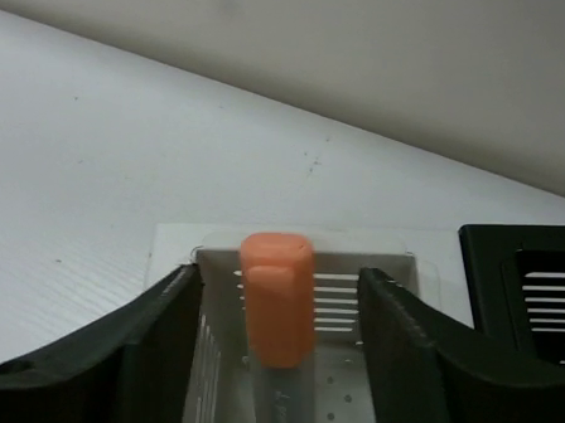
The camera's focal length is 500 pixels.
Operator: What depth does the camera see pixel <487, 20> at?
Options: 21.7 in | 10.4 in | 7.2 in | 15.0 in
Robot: 10.4 in
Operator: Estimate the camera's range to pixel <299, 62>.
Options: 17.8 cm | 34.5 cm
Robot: 34.5 cm
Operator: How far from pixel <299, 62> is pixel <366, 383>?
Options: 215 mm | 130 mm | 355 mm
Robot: 215 mm
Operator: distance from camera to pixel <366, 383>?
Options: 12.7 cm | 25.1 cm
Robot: 25.1 cm
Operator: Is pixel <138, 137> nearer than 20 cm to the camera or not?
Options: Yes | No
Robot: No
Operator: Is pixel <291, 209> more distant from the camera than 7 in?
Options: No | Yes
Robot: Yes
